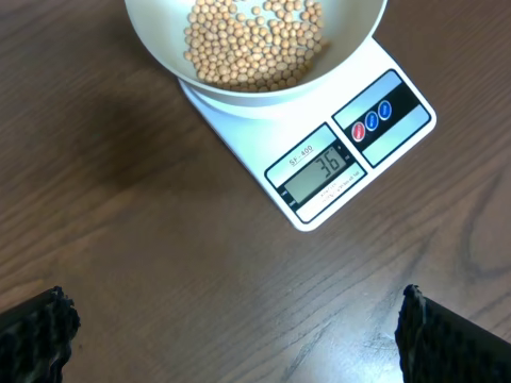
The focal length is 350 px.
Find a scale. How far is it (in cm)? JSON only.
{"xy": [315, 144], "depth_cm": 28.6}
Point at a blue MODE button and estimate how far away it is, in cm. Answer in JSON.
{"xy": [383, 106], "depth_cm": 28.9}
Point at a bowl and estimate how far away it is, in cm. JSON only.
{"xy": [159, 16], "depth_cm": 25.5}
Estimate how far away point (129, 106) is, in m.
0.32
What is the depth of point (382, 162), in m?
0.29
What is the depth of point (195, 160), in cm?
30.8
